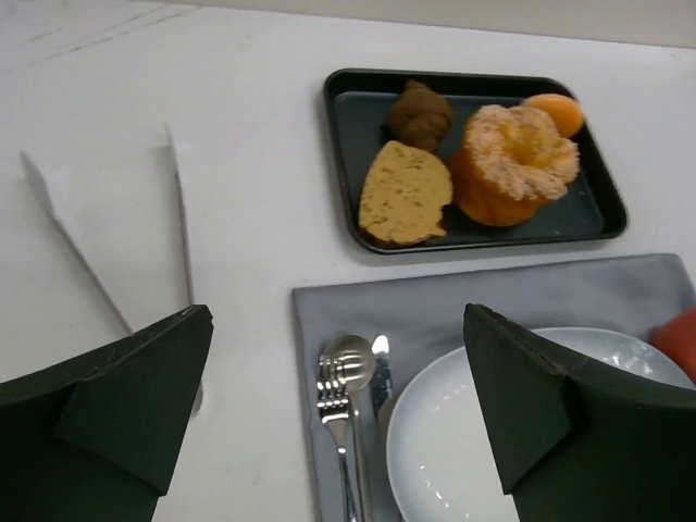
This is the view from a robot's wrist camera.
**Question:** Quick one: is the tray located at <359, 95> closer to the lens than the white oval glossy plate located at <443, 473>, or farther?
**Answer:** farther

**Question:** is a 160mm opening between the fingers too small for the bread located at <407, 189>? (Y/N)
**Answer:** N

**Question:** As seen in the frame, should the white oval glossy plate located at <443, 473> be carried up or down to reach the bread?
**Answer:** up

**Question:** In the image, should the tray located at <359, 95> move up or down to reach the bread?
**Answer:** down

